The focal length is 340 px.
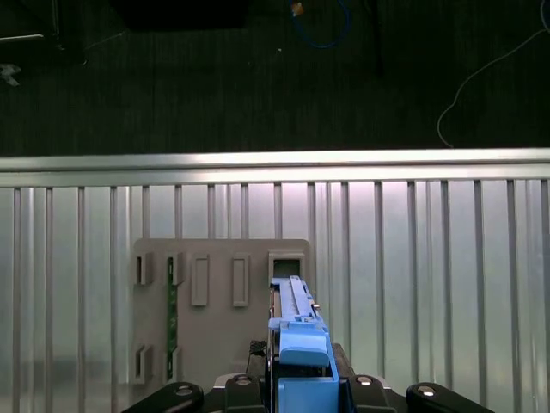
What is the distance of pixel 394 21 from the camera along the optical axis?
1.21 m

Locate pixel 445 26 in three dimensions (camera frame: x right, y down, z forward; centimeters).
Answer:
(61.5, -66.5, 121.4)

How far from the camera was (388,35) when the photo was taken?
3.951 feet

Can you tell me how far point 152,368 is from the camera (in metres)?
0.39

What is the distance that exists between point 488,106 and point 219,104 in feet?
3.10

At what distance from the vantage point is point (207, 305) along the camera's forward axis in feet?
1.29

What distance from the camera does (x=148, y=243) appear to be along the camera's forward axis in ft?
1.31

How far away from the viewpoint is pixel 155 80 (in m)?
1.19

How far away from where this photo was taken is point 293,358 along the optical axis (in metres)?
0.12

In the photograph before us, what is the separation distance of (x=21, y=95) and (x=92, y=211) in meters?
1.14

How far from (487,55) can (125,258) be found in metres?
1.38

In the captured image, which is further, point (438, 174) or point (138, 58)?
point (138, 58)

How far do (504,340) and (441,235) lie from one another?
0.14m

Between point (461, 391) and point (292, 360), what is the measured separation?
38.9 centimetres

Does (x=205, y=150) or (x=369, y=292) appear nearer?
(x=369, y=292)

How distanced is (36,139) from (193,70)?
61.6 centimetres

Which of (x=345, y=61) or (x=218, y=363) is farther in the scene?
(x=345, y=61)

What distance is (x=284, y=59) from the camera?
119.4 cm

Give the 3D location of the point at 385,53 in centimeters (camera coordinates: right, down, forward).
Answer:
(39.1, -55.6, 119.8)

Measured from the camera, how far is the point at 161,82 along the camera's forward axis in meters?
1.19

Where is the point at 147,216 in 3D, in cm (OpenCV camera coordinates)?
(-15.3, 0.7, 40.7)
